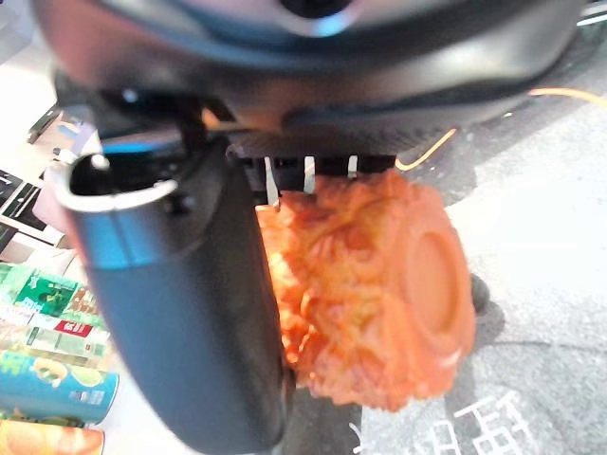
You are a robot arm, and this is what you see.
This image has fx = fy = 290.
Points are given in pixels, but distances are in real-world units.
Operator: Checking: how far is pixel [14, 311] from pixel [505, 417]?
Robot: 56.1 cm
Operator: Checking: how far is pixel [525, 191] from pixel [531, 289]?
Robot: 6.1 cm
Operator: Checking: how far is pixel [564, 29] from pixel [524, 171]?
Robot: 16.1 cm
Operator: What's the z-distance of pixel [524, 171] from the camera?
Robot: 17.4 cm
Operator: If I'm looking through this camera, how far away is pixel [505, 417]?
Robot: 12.4 cm
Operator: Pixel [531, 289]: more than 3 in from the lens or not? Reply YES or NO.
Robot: YES
